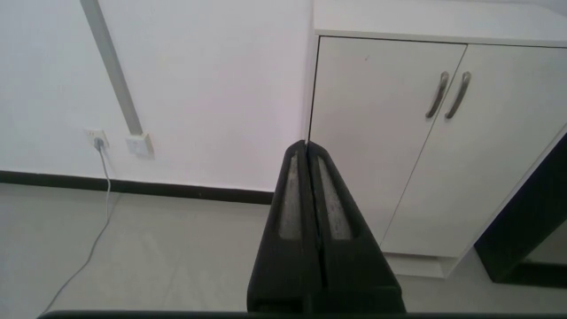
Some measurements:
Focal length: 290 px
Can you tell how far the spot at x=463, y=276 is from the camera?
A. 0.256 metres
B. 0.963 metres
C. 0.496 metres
B.

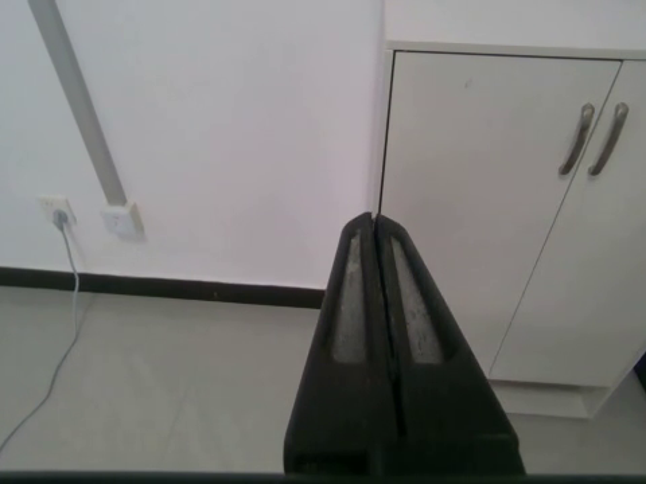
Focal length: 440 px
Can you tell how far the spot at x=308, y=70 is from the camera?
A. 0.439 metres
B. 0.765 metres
B.

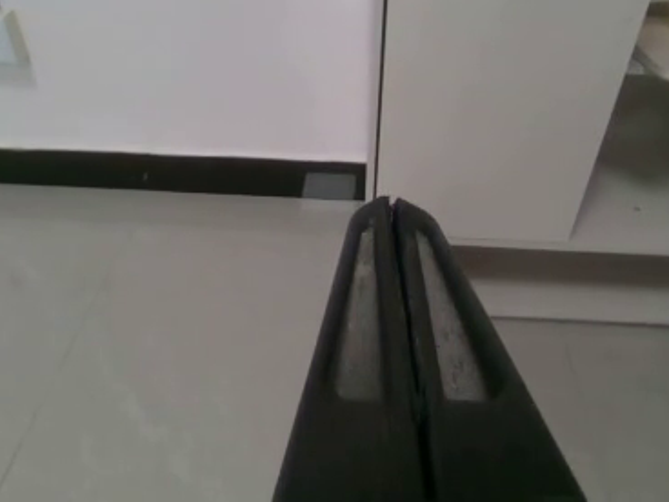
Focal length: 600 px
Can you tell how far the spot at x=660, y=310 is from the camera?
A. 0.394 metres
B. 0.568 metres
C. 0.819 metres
C.

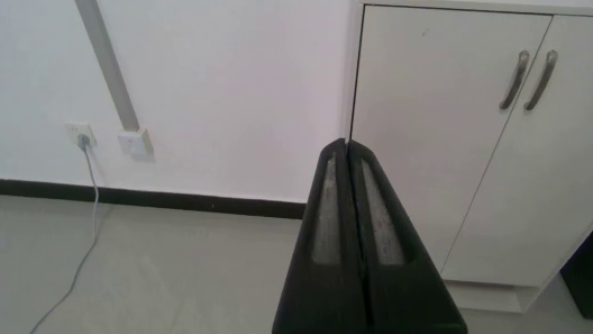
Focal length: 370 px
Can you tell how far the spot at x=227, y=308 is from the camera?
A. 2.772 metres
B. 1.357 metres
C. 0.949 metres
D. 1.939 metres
C.

